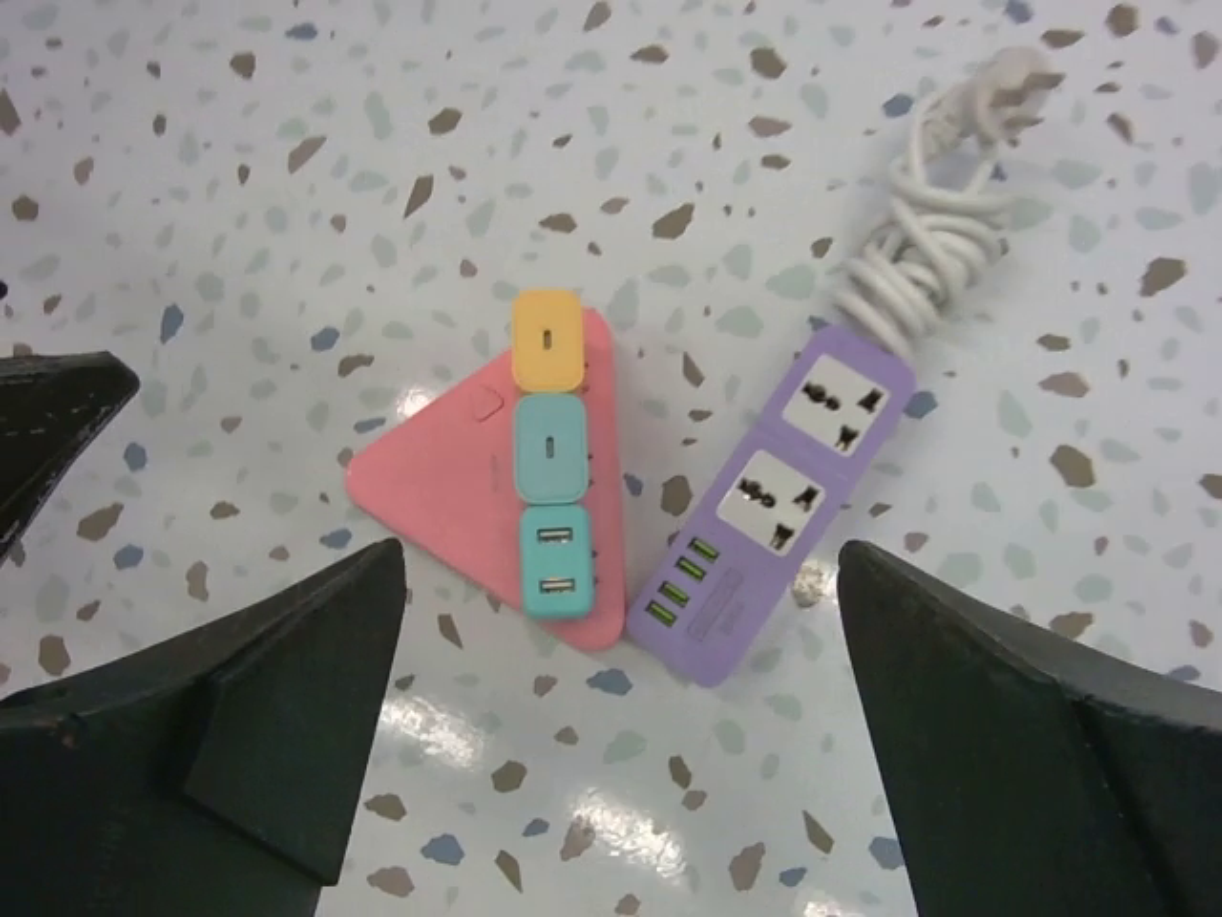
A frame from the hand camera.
Suppose a life-size photo of the yellow charger is scaled to the real-world size of the purple power strip. Does it get enlarged? Answer: yes
If you cut the photo in half but wanted to keep the purple power strip, which half would you throw away, left or right? Answer: left
Which sits closer to the frame's left border: the purple power strip or the yellow charger? Answer: the yellow charger
Would the gripper need to open less wide for the yellow charger than for the purple power strip? Answer: yes
